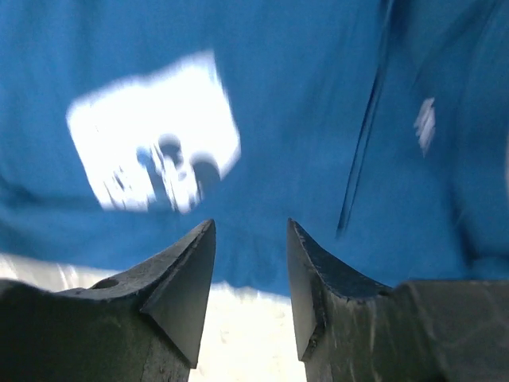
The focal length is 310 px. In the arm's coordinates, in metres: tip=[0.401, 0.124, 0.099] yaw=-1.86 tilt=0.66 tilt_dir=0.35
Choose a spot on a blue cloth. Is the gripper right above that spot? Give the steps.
Blue cloth: at (328, 79)
Spot straight below the gripper: (303, 178)
Gap right in the picture: about 0.013 m
Gap up in the picture: about 0.065 m
Picture right, in the arm's axes = (cos(yaw), sin(yaw)) = (cos(-1.86), sin(-1.86)) = (-0.285, -0.958)
Picture up, in the arm's axes = (-sin(yaw), cos(yaw)) = (0.958, -0.285)
Move = gap right * picture right + gap up * picture up = 0.013 * (-0.285, -0.958) + 0.065 * (0.958, -0.285) = (0.059, -0.031) m
Goal = tip + move = (0.401, 0.124) + (0.059, -0.031) = (0.460, 0.093) m
Distance to move = sqrt(0.059^2 + (-0.031)^2) = 0.067 m
Lined up (within 0.02 m)? 0.067 >= 0.02, so no
